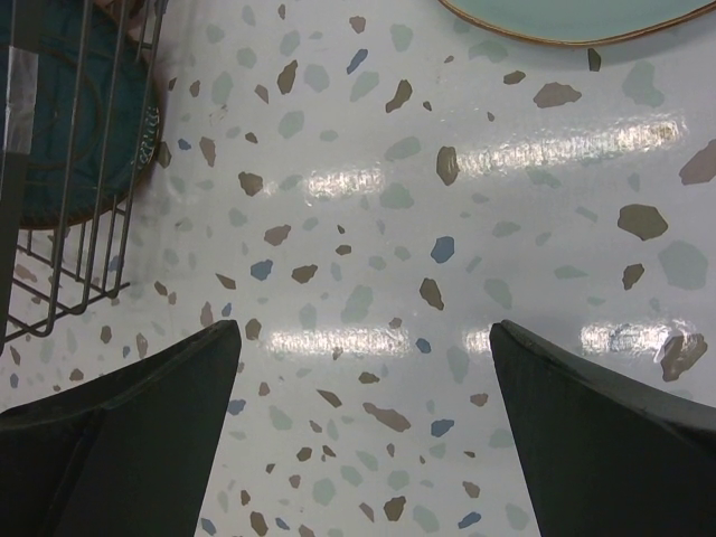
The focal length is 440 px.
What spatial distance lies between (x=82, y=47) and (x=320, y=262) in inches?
6.52

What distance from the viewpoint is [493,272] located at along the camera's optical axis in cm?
23.6

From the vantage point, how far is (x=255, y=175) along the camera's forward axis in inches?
11.17

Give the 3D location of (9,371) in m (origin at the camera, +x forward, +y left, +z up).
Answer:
(0.410, 0.337, -0.091)

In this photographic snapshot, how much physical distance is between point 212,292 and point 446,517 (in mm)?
211

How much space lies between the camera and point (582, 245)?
0.715 ft

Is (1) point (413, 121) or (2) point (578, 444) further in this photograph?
(1) point (413, 121)

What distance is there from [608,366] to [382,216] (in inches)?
5.62

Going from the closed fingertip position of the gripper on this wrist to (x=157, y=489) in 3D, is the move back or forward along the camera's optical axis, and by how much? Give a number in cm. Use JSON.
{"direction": "back", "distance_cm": 5.7}

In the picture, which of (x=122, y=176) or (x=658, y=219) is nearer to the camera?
(x=658, y=219)

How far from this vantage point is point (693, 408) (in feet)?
0.243

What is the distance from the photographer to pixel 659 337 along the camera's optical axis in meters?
0.210

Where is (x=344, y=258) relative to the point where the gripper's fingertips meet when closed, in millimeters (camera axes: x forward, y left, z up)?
(118, 12, 28)

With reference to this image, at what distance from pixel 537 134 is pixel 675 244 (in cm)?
8.3

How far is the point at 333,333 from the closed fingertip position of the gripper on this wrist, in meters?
0.130

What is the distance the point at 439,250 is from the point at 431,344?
0.054m

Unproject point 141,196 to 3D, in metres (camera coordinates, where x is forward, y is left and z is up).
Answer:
(0.322, 0.166, 0.058)

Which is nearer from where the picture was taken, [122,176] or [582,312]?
[582,312]

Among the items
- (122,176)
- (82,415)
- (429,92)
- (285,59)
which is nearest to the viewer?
(82,415)

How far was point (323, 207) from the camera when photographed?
26.8cm

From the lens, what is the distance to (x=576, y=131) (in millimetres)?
213

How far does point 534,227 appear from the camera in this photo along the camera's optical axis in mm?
225

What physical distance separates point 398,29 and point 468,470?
0.825 ft

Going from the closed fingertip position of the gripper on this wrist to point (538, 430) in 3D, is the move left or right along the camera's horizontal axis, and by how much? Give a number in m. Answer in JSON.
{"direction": "right", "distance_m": 0.044}

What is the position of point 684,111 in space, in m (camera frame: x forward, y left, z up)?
(0.196, -0.143, 0.074)

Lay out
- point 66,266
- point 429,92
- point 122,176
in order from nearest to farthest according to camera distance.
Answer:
point 429,92, point 122,176, point 66,266

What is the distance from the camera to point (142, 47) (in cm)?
27.3
